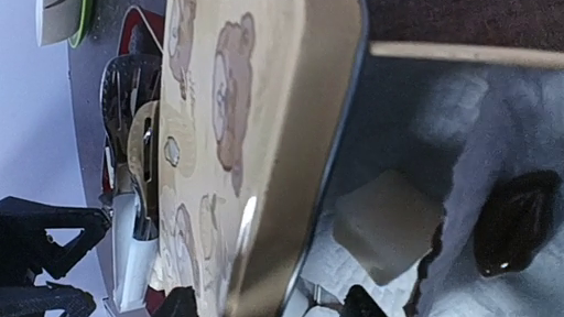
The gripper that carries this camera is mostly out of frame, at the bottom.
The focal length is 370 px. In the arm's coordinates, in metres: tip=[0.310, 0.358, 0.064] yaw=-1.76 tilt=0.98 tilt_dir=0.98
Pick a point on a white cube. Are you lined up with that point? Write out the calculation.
White cube: pixel (382, 222)
Spot straight below the gripper: (267, 304)
Gap right in the image: about 0.014 m
Gap up in the image: about 0.021 m
Image right, in the arm's axes = (cos(yaw), sin(yaw)) = (cos(-1.76), sin(-1.76)) = (-0.188, -0.982)
Image up, in the arm's axes = (-sin(yaw), cos(yaw)) = (0.982, -0.188)
Move = gap right * image right + gap up * image up = 0.014 * (-0.188, -0.982) + 0.021 * (0.982, -0.188) = (0.018, -0.018) m
New position = tip + move = (0.310, 0.358) + (0.018, -0.018) = (0.328, 0.340) m
Length of the move = sqrt(0.018^2 + (-0.018)^2) = 0.025 m
Lined up (within 0.02 m)? 0.025 >= 0.02, so no
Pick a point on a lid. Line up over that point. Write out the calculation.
Lid: pixel (224, 96)
Spot straight below the gripper: (267, 304)
Gap right in the image: about -0.009 m
Gap up in the image: about 0.056 m
Image right, in the arm's axes = (cos(yaw), sin(yaw)) = (cos(-1.76), sin(-1.76)) = (-0.188, -0.982)
Image up, in the arm's axes = (-sin(yaw), cos(yaw)) = (0.982, -0.188)
Move = gap right * image right + gap up * image up = -0.009 * (-0.188, -0.982) + 0.056 * (0.982, -0.188) = (0.057, -0.002) m
New position = tip + move = (0.310, 0.358) + (0.057, -0.002) = (0.367, 0.356) m
Length of the move = sqrt(0.057^2 + (-0.002)^2) = 0.057 m
Lined up before the move (within 0.02 m)? 0.057 >= 0.02, so no
